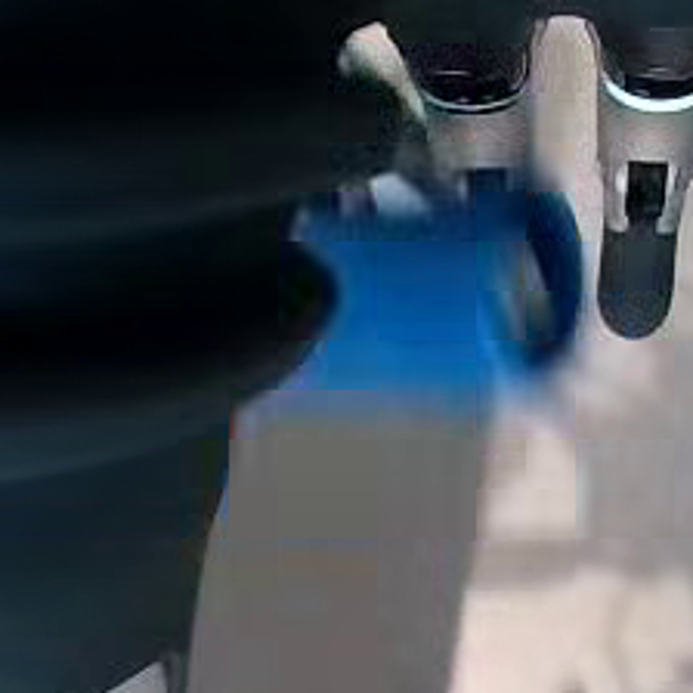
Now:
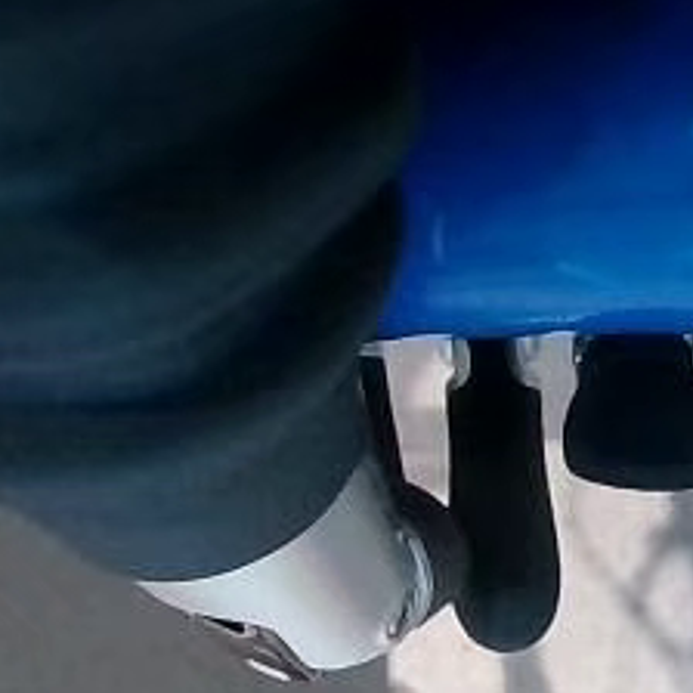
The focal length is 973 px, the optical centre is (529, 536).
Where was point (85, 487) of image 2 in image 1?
on the gripper
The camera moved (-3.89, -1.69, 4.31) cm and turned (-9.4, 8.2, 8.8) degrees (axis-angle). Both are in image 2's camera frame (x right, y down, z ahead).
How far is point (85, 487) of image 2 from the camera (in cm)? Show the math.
In image 1: it moves with the camera, so can't triangulate
Depth ≈ 7.2 cm
